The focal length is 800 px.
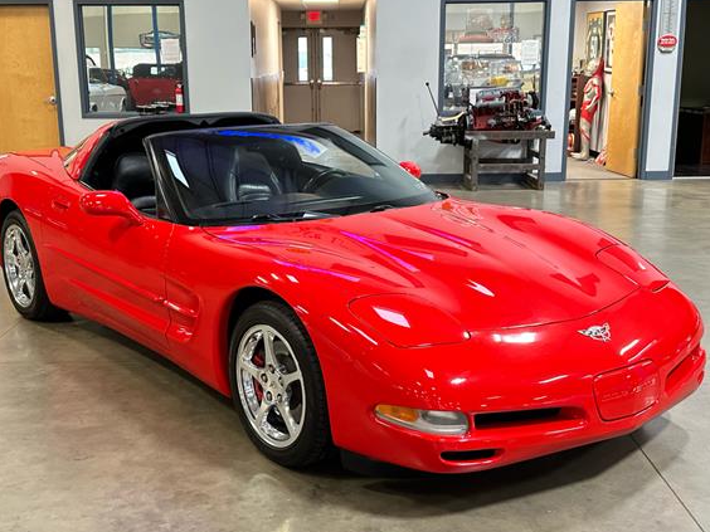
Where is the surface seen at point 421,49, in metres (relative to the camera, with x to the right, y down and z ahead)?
(0.85, -2.79, 10.29)

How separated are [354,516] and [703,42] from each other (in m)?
13.4

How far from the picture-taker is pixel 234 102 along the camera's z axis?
34.5ft

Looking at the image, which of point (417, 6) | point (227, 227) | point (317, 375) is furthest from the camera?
point (417, 6)

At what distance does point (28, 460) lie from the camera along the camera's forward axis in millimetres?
2918

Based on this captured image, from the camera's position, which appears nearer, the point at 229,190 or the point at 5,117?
the point at 229,190

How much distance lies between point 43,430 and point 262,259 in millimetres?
1197

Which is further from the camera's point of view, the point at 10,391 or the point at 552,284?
the point at 10,391

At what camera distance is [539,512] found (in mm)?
2550

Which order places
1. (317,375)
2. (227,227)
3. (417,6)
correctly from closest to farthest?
(317,375), (227,227), (417,6)

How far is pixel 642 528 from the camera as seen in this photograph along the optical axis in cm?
247

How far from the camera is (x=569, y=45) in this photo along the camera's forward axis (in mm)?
10308

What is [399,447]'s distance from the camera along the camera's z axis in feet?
7.88

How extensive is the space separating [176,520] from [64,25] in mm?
9172

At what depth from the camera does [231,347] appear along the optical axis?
2969 millimetres

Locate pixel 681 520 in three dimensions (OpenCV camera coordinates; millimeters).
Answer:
(1025, 798, 2521)

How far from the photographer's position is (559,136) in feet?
35.0

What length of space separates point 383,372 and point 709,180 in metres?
9.95

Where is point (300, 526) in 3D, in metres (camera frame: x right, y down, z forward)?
(-0.17, 0.81, 2.48)

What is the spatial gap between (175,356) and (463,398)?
145 centimetres

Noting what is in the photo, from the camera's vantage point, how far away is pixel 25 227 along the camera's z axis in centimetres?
438

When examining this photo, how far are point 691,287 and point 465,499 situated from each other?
3329mm

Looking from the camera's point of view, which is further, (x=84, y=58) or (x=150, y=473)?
(x=84, y=58)
